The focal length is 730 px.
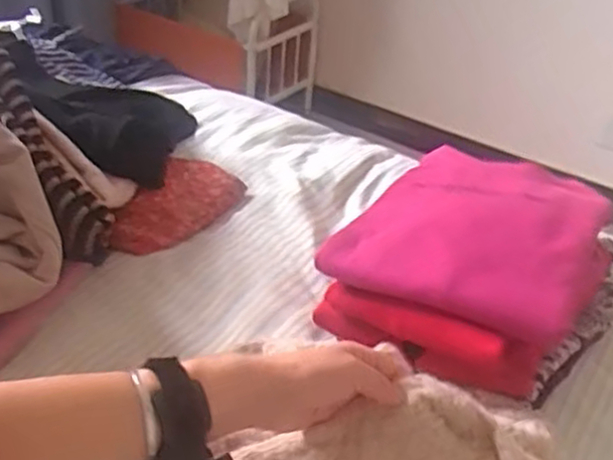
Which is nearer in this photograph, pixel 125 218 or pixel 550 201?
pixel 550 201

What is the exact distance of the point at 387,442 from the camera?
0.531m

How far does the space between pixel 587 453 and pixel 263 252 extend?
0.403 metres

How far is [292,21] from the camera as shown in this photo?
6.967ft

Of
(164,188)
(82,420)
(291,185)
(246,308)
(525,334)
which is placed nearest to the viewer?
(82,420)

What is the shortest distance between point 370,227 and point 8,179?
1.214ft

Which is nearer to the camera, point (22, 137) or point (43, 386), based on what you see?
point (43, 386)

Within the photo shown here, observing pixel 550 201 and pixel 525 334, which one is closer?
pixel 525 334

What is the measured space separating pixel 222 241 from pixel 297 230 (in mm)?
99

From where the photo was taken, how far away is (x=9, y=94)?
30.16 inches

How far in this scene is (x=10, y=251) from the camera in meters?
0.738

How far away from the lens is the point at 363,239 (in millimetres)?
714

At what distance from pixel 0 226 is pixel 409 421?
1.514 feet

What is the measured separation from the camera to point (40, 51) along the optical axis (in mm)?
1077

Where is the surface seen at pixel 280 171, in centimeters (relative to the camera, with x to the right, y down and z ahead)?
(-3.8, -8.3, 103.3)

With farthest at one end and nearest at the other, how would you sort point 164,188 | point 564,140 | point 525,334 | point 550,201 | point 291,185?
point 564,140
point 291,185
point 164,188
point 550,201
point 525,334

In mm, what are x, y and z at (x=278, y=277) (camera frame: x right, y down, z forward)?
(-33, 55, 847)

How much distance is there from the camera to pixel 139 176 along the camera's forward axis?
0.946 meters

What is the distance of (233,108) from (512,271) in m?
0.651

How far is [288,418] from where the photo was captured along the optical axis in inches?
19.72

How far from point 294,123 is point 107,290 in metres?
0.499

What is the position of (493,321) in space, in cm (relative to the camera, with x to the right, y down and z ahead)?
(15.7, 7.7, 63.3)

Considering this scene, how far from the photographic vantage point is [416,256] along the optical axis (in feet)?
2.226
